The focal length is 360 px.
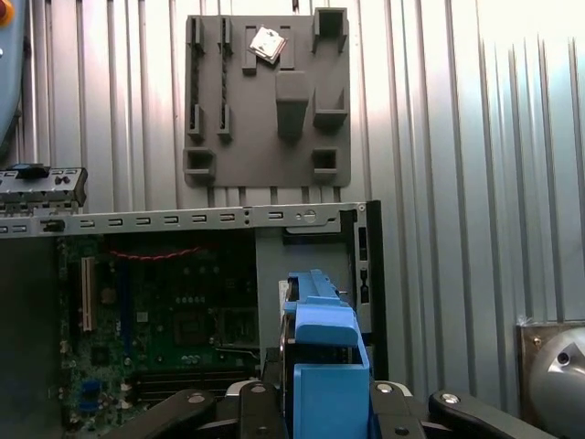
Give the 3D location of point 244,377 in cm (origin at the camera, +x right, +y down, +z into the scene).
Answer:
(-5.7, 18.2, 42.9)

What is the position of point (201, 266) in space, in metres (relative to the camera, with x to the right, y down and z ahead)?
(-0.109, 0.050, 0.432)

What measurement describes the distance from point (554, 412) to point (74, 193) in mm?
566

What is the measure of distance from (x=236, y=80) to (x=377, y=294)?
31.8 centimetres

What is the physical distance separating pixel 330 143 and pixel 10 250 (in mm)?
371

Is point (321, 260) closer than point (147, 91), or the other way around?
point (321, 260)

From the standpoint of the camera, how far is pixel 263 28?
444 mm

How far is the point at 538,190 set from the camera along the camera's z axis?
0.46 metres

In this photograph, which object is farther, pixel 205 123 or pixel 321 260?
pixel 205 123

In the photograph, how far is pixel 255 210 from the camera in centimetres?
28.3

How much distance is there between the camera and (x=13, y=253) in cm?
36.9

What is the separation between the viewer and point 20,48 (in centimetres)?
43.6

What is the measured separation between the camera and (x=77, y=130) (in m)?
0.46

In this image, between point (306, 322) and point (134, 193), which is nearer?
point (306, 322)

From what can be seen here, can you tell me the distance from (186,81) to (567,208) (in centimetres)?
51.0

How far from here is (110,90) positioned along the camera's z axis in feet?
1.51

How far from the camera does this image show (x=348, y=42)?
460 mm

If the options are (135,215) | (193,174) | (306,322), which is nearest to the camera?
(306,322)

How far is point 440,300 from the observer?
457mm

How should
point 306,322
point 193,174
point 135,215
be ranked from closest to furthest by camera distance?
point 306,322, point 135,215, point 193,174

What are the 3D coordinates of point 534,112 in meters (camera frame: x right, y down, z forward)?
(0.316, -0.147, 0.467)

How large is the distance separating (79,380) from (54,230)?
0.25 metres

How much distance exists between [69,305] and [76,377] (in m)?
0.09
